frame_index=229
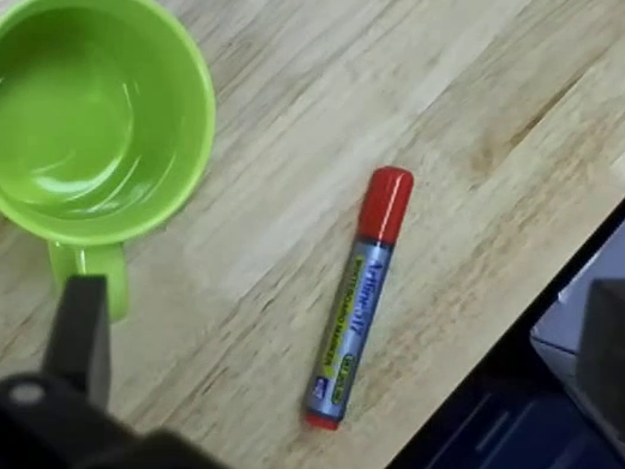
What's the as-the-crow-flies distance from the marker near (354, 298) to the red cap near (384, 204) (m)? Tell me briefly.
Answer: I get 0.05 m.
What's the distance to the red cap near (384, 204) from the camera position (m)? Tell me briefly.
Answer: I'd estimate 0.43 m.
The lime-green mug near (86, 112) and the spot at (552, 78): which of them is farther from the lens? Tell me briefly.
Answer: The spot at (552, 78), by depth.
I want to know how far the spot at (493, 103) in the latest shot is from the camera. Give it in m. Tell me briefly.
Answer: The camera is 0.47 m from the spot at (493, 103) in the latest shot.
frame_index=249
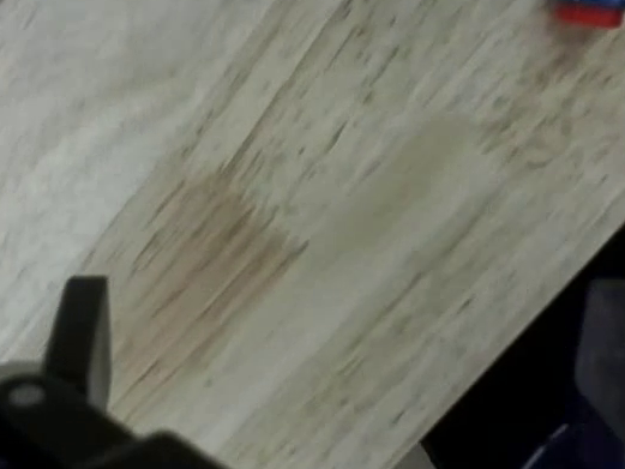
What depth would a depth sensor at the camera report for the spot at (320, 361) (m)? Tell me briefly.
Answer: Looks like 0.28 m.
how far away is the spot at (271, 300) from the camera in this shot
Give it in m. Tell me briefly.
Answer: 0.27 m.
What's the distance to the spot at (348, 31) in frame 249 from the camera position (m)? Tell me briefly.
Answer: That's 0.24 m.
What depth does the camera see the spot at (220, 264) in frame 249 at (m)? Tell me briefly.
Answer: It's 0.26 m away.
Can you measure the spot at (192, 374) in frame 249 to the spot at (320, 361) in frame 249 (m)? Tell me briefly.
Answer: Looks like 0.04 m.
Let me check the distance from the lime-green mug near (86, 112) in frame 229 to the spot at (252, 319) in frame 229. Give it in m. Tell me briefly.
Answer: ~0.13 m
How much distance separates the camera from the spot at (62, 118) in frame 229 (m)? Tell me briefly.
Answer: Looks like 0.36 m.
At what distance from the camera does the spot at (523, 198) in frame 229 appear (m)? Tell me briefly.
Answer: Approximately 0.48 m.
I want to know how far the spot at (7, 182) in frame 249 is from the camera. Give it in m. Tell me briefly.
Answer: 0.25 m or so.
